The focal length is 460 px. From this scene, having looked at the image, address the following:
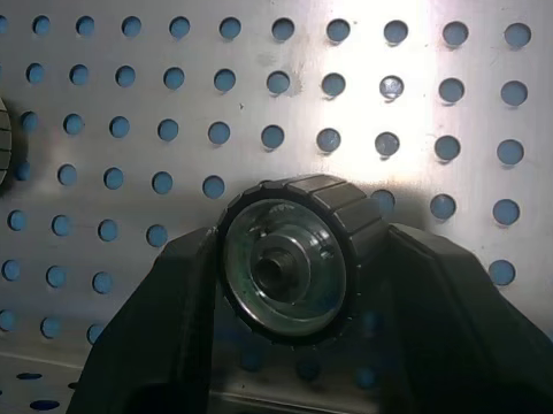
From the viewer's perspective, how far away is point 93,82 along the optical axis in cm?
13.7

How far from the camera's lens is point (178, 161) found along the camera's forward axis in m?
0.132

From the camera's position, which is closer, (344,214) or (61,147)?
(344,214)

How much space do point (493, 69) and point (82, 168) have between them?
120 millimetres

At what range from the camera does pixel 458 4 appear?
121 mm

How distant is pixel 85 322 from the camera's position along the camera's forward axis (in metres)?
0.136

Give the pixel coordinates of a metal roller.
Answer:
(291, 267)

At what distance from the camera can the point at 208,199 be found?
130mm

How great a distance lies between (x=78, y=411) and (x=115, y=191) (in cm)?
8.4

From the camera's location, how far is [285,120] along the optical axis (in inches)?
5.01

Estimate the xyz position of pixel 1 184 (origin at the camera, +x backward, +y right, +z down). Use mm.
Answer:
(-142, -90, -7)

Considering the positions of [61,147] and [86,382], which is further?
[61,147]

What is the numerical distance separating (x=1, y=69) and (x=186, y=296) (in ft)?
0.390

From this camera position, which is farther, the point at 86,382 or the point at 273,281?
the point at 273,281

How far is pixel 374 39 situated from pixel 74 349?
126 millimetres

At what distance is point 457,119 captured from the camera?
121mm

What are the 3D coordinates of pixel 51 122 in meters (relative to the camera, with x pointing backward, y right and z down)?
(-0.139, -0.071, -0.027)

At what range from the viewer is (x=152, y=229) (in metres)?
0.134
